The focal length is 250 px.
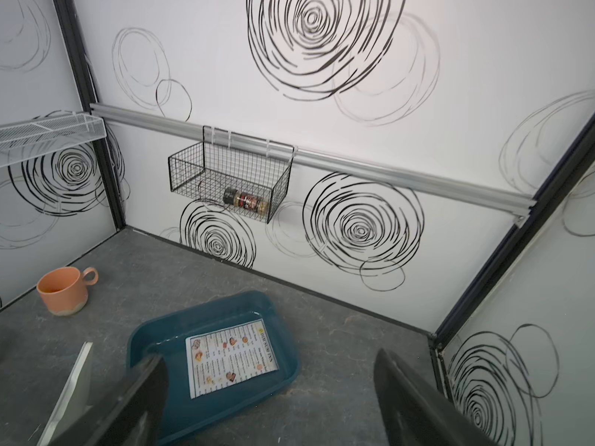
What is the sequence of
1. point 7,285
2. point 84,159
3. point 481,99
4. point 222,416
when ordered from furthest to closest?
1. point 84,159
2. point 7,285
3. point 481,99
4. point 222,416

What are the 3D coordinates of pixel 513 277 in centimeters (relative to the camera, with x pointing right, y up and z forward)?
(47.9, -11.4, 61.7)

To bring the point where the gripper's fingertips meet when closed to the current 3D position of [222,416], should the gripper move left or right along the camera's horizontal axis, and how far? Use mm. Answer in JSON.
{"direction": "left", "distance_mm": 136}

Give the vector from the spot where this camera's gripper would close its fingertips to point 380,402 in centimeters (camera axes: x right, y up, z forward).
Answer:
(4.1, -1.3, 0.4)

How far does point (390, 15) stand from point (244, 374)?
77.0cm

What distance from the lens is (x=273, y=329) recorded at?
0.666 m

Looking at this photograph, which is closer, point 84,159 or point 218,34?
point 218,34

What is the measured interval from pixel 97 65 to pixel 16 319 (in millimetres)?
692

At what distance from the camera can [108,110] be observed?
0.705 meters

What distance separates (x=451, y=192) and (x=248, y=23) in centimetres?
58.0

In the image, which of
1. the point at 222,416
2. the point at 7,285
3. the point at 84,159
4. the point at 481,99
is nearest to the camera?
the point at 222,416

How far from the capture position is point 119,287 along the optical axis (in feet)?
2.311

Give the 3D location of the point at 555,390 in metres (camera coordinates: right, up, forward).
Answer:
(0.417, -0.255, 0.459)

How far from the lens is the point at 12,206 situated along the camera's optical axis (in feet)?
1.960

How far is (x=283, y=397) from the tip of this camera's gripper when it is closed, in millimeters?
566

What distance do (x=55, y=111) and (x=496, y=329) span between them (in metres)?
1.266

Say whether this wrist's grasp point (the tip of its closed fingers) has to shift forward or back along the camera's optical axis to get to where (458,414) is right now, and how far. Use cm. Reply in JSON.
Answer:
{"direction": "back", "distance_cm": 2.6}

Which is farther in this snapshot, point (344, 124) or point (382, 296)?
point (382, 296)

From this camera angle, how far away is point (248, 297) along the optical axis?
0.692 metres

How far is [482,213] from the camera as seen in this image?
625 millimetres

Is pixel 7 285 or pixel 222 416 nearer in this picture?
pixel 222 416

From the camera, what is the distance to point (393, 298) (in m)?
0.797

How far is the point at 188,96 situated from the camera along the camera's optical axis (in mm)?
667

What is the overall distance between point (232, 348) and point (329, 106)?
60.3cm

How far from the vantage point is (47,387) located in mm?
474

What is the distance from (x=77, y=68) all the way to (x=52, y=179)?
1.034ft

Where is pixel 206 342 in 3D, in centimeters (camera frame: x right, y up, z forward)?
(-23.8, -28.6, 62.0)
